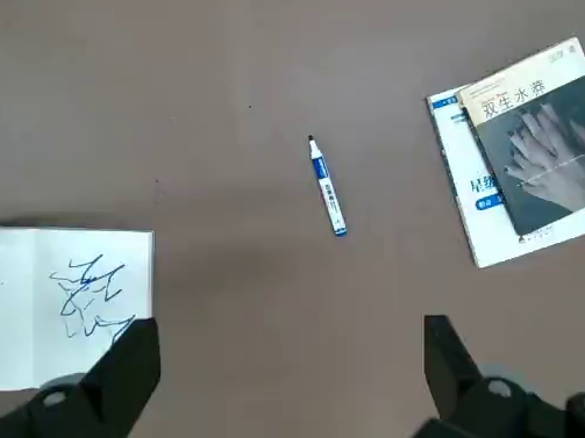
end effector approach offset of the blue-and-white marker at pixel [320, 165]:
43 centimeters
